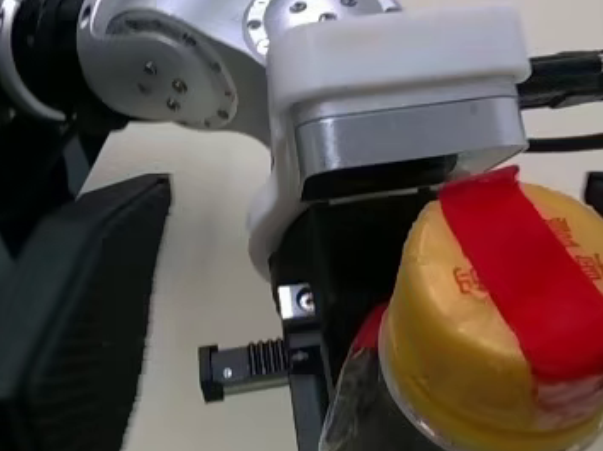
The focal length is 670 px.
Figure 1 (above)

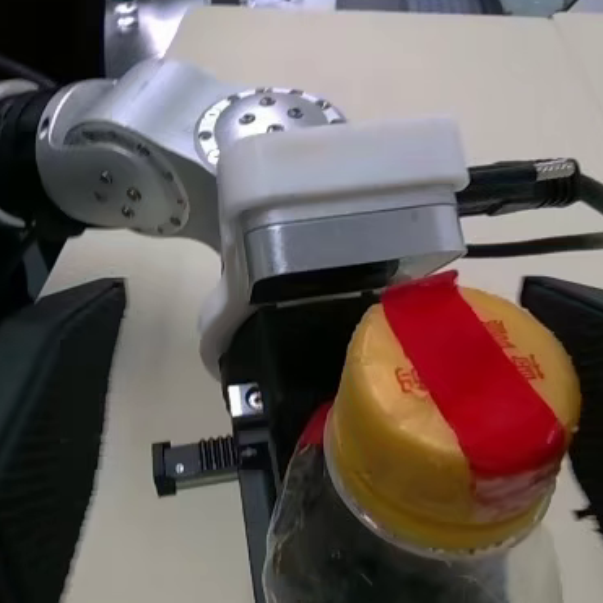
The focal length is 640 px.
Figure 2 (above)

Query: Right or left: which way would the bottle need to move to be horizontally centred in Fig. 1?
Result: left
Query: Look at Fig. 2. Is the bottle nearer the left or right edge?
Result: right
